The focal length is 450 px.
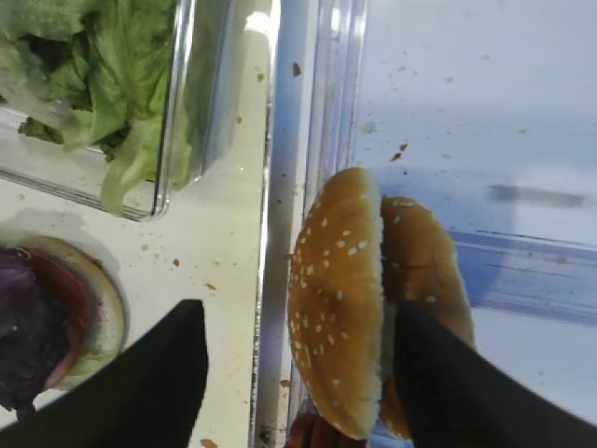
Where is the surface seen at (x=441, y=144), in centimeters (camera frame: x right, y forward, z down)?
(6.2, 20.2, -2.9)

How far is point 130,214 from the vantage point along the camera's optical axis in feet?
0.60

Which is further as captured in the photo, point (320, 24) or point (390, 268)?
point (320, 24)

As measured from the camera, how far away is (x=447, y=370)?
8.4 cm

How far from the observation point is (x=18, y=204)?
262 mm

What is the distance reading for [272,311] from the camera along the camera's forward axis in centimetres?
24.3

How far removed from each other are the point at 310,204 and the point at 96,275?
12.7 centimetres

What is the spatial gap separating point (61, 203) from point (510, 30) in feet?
0.78

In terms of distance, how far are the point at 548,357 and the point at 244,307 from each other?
0.492 ft

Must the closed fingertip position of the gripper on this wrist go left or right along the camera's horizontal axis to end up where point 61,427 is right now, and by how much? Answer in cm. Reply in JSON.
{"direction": "left", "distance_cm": 3.4}

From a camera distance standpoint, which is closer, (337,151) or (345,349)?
(345,349)

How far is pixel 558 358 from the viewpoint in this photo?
0.21m

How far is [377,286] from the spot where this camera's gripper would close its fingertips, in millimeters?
27

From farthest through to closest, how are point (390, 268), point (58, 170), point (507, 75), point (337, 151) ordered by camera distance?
point (58, 170) → point (337, 151) → point (507, 75) → point (390, 268)

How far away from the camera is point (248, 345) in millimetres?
251

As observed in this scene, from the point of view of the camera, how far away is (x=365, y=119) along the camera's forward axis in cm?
20.7

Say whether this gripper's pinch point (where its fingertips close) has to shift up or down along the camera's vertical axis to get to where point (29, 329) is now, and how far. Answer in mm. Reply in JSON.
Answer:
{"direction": "down", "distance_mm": 25}

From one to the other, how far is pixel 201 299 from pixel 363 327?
14.3 centimetres

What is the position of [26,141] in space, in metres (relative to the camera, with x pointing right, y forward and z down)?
(-0.149, 0.249, -0.037)

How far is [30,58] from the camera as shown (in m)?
0.21

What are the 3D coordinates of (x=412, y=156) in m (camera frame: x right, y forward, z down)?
(0.050, 0.206, -0.024)

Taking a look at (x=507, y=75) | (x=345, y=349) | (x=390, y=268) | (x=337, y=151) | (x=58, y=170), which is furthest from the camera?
(x=58, y=170)

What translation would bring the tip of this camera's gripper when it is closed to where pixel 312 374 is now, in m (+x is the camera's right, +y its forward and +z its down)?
(0.004, 0.025, 0.019)

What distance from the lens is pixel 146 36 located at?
183 mm

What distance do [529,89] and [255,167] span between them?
0.12m

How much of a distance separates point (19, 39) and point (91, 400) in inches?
7.41

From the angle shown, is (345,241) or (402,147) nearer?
(345,241)
